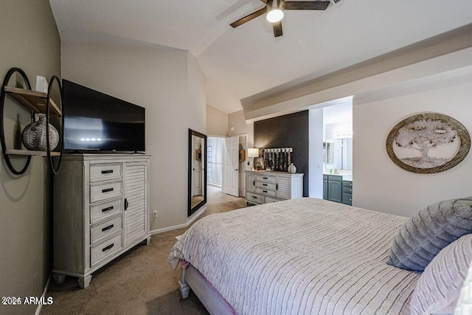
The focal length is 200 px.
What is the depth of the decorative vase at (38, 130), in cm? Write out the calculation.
Opposite edges: (21, 136), (59, 136)
Actual size ≈ 25.2 cm
Size in the image = 59 - 21 = 38 px
Distance from the camera = focal length · actual size / size in the image = 200 · 25.2 / 38 = 132.6 cm
